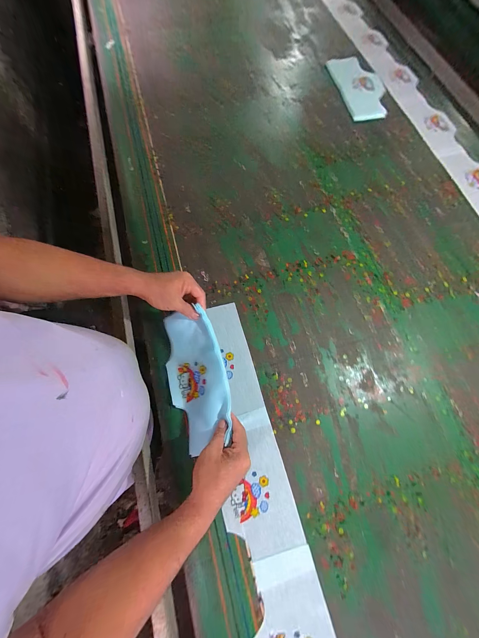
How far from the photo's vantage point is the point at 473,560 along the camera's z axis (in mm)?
420

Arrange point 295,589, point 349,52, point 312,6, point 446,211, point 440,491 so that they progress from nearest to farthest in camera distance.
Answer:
1. point 295,589
2. point 440,491
3. point 446,211
4. point 349,52
5. point 312,6

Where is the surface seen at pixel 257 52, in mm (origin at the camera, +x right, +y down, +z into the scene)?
(65, -993, 849)

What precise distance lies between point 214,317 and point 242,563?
475 millimetres

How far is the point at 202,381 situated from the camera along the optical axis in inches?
18.42

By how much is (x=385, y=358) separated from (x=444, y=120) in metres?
0.851

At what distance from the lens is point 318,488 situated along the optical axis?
0.449 metres

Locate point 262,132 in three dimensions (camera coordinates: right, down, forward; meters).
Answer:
(0.075, -0.607, 0.742)

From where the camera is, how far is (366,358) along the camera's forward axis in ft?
1.724

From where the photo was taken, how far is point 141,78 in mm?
985

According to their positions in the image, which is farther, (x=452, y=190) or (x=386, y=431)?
(x=452, y=190)

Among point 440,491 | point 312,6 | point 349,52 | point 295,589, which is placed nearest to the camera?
point 295,589

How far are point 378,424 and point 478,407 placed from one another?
0.231 metres

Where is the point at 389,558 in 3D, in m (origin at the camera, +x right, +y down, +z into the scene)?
(0.276, 0.441, 0.420)

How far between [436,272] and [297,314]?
0.392 meters

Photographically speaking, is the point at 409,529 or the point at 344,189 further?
the point at 344,189

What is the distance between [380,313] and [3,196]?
1409mm

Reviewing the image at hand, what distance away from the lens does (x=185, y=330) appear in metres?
0.497

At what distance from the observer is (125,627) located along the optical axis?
27.2 cm

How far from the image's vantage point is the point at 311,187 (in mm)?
673

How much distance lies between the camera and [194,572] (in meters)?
0.416

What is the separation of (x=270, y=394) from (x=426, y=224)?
649 millimetres
